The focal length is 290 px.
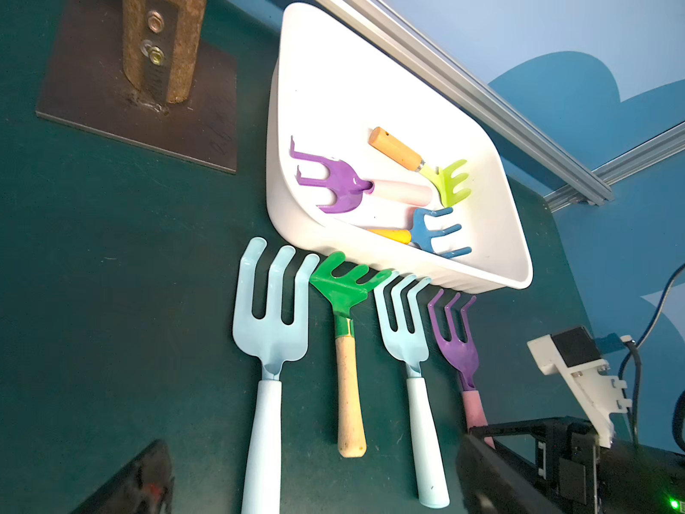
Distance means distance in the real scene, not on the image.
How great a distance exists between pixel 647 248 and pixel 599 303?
5.13 inches

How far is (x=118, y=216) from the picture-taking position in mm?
194

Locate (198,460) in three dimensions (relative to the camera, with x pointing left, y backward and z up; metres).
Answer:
(0.093, -0.171, -0.123)

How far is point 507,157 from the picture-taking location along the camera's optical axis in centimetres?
64.3

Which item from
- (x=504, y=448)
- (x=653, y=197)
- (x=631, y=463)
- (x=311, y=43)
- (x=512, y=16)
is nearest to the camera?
(x=631, y=463)

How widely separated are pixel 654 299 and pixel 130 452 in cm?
84.4

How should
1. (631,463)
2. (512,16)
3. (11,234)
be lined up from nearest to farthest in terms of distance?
(11,234) < (631,463) < (512,16)

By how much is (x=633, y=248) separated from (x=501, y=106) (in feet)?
1.376

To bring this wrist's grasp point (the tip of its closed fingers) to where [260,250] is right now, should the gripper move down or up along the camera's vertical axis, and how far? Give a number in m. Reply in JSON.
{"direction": "up", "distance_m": 0.059}

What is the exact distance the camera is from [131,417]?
16.0 centimetres

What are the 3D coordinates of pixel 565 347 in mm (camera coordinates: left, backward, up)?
(-189, -263, -73)

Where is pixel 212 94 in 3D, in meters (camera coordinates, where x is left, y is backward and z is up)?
(0.128, -0.276, 0.148)

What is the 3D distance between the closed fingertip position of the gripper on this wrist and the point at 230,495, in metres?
0.139

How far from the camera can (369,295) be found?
1.006 ft

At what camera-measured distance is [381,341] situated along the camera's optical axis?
11.59 inches

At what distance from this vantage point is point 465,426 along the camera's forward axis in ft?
1.054

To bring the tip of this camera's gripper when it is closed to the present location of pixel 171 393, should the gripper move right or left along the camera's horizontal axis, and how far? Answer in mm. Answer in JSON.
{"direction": "left", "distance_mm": 104}

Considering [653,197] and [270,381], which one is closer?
[270,381]

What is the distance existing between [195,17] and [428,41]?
0.343 meters

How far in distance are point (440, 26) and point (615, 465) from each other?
497 millimetres

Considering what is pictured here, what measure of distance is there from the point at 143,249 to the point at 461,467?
0.221 metres

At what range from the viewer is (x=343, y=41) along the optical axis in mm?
332

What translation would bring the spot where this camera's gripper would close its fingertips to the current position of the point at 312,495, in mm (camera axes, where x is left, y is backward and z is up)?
(14, -113, -111)

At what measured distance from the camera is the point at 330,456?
22.3 cm

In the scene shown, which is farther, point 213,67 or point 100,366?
point 213,67

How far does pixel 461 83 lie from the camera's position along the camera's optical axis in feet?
1.546
